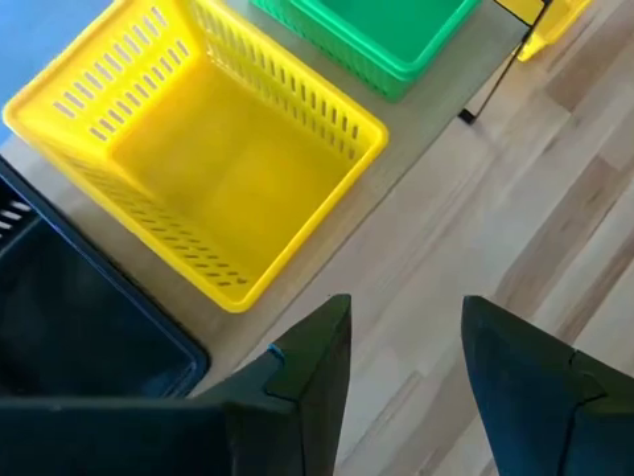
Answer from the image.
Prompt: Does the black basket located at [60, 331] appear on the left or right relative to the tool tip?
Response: left

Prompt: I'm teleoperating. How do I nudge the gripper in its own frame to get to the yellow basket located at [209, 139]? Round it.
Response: 4 in left, 1 in up, 7 in forward

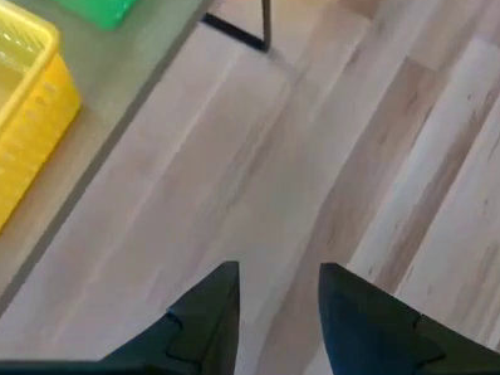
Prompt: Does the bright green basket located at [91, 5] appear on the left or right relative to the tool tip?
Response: left

